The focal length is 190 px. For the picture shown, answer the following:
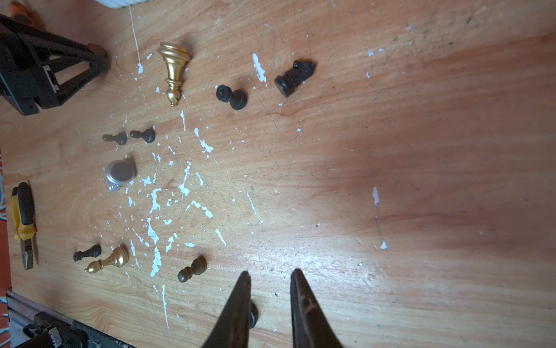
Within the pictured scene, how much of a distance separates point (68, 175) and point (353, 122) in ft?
1.508

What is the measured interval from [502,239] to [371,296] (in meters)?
0.085

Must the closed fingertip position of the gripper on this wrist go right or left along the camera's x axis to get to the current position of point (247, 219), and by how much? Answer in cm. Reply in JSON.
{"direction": "left", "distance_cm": 2.4}

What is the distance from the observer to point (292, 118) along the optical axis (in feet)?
0.549

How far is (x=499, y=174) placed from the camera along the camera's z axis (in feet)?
0.377

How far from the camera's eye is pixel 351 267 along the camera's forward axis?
0.493 feet

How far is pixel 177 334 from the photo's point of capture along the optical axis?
0.234m

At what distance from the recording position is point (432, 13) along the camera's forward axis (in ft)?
0.413

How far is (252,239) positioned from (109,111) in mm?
274

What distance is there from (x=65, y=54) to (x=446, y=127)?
15.92 inches

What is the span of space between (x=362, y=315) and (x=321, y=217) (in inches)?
2.89

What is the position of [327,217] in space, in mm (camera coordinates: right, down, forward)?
(45, 36, 157)

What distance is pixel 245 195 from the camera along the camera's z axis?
0.189 metres

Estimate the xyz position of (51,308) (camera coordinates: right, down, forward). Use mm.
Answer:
(-431, 252, 381)

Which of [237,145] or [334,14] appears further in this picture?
[237,145]

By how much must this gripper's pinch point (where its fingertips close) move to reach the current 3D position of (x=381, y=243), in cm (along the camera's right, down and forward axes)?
(7.9, -0.1, 4.6)

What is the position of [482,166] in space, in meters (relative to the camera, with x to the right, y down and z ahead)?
(0.127, -0.002, 0.118)

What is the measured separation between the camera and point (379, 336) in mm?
144

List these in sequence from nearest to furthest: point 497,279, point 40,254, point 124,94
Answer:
point 497,279 → point 124,94 → point 40,254

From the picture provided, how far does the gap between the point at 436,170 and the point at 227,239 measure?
0.595 feet

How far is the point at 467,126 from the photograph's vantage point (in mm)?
120

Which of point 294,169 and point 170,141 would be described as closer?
point 294,169

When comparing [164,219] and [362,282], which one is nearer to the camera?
[362,282]

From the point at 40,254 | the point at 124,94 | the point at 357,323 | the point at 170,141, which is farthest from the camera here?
the point at 40,254

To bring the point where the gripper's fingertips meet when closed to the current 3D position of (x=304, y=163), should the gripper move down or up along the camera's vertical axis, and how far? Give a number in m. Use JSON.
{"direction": "up", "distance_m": 0.055}

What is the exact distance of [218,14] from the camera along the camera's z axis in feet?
0.646

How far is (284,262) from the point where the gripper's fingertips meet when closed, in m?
0.084
